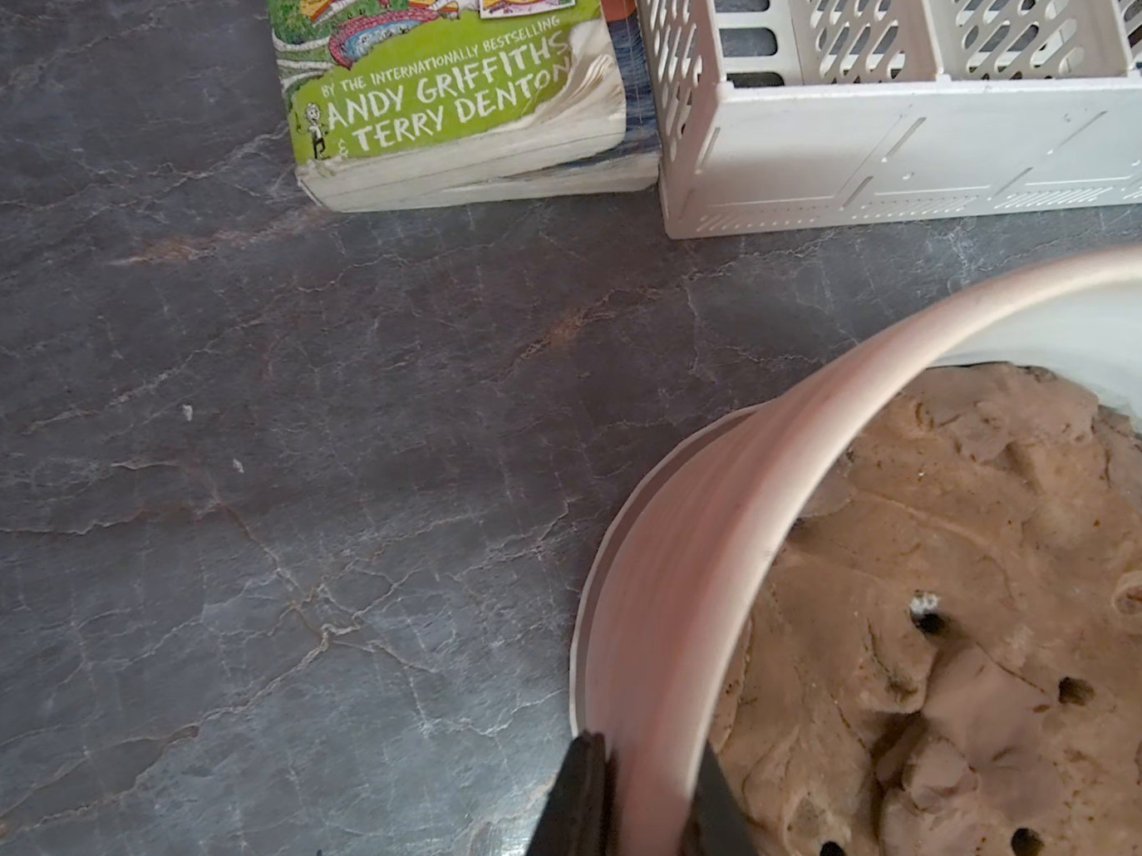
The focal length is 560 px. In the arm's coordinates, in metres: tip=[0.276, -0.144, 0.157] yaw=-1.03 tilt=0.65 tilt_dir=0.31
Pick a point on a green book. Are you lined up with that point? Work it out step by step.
Green book: at (444, 52)
Where the gripper would land if lowered vertically: (641, 759)
Offset right in the picture ≈ -0.060 m
Offset up in the picture ≈ 0.212 m
Picture right, in the arm's axes = (cos(yaw), sin(yaw)) = (cos(-1.03), sin(-1.03)) = (0.515, -0.857)
Picture up, in the arm's axes = (-sin(yaw), cos(yaw)) = (0.857, 0.515)
Move = offset right × picture right + offset up × picture up = -0.060 × (0.515, -0.857) + 0.212 × (0.857, 0.515) = (0.151, 0.161) m
Target = tip + move = (0.276, -0.144) + (0.151, 0.161) = (0.427, 0.017) m
Distance to move = √(0.151² + 0.161²) = 0.221 m
Lined up (within 0.02 m)? 0.221 ≥ 0.02, so no
